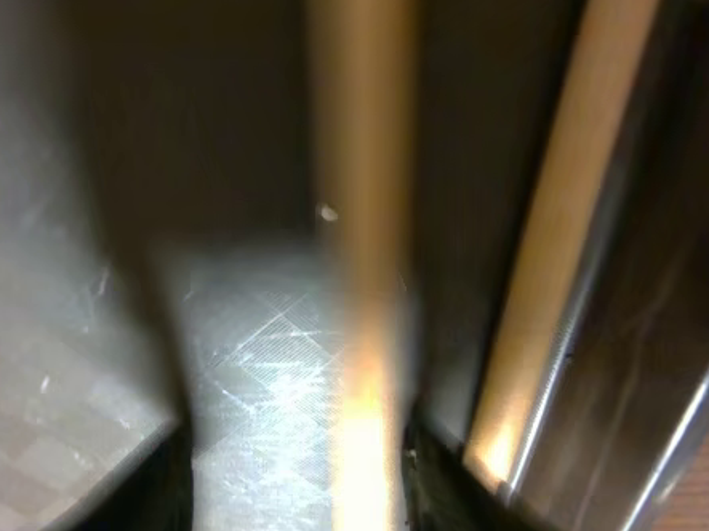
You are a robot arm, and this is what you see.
Query: Out of point [24, 415] and point [170, 143], which one is the farther away?
Result: Of the two, point [24, 415] and point [170, 143], the farther is point [24, 415].
Query: Please tell me the depth of point [418, 347] as seen from the camera. (in inches) A rough figure will do.
Result: The image puts point [418, 347] at a depth of 4 inches.
Query: I'd like to know the distance between point [602, 48] and point [418, 347]. (in inches) A rough figure will do.
Result: Point [602, 48] and point [418, 347] are 2 inches apart.
Query: From where this photo was taken, how far away is point [471, 56] in inches? A rough figure will do.
Result: Seen from the camera, point [471, 56] lies at a depth of 3 inches.
Query: Estimate how far point [24, 415] lies from point [247, 79] in the physical scene. (in inches) A rough figure will do.
Result: The real-world distance between point [247, 79] and point [24, 415] is approximately 3 inches.
Query: How far is point [661, 264] from where the picture was taken in inches? A rough figure will do.
Result: The depth of point [661, 264] is 3 inches.
Query: Point [661, 264] and point [170, 143]: distance in inches? A rough figure will do.
Result: Point [661, 264] and point [170, 143] sit about 3 inches from each other.
